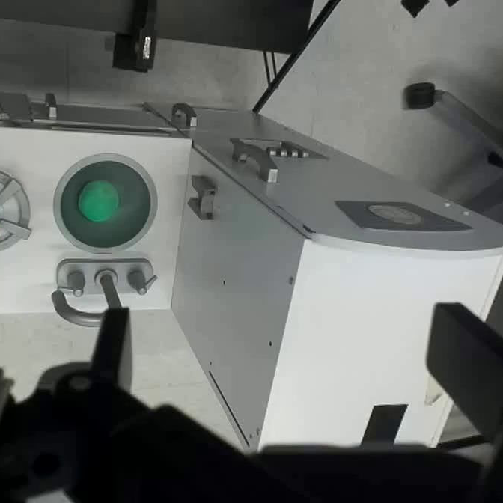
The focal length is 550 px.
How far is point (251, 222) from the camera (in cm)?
64.6
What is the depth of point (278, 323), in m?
0.58
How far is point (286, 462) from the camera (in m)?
0.09
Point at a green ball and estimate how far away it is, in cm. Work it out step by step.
Pixel: (99, 200)
Edges: (78, 200), (119, 200)
Apparent span = 119 − 78 = 41 px
Physical span ≈ 6.4 cm
Distance = focal length × physical span / apparent span = 550 × 6.4 / 41 = 85.9 cm
